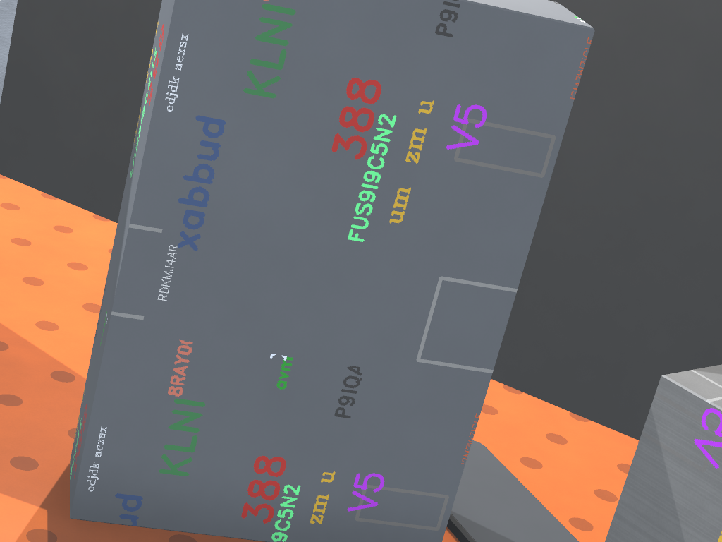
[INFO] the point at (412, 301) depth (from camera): 725 millimetres.
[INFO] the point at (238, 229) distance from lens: 696 millimetres.
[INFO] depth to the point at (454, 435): 757 millimetres.
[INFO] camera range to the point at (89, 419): 722 millimetres.
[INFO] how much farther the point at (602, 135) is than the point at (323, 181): 460 millimetres.
